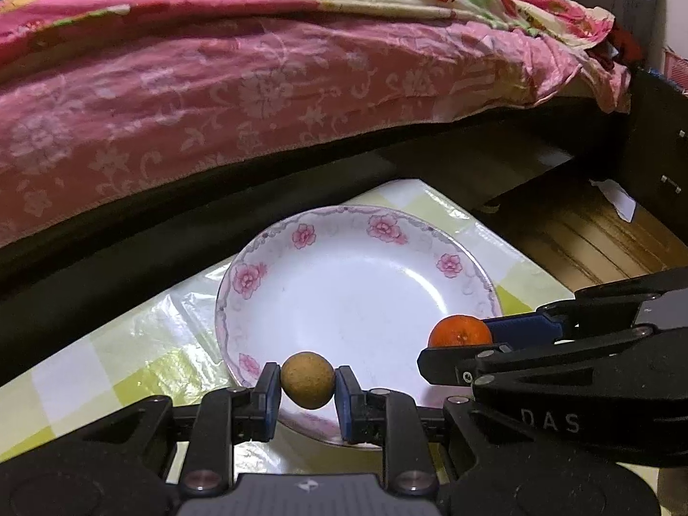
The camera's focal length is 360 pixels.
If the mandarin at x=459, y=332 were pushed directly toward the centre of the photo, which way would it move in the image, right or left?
Left

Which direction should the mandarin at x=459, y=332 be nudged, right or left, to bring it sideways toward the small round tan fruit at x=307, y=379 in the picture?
Left

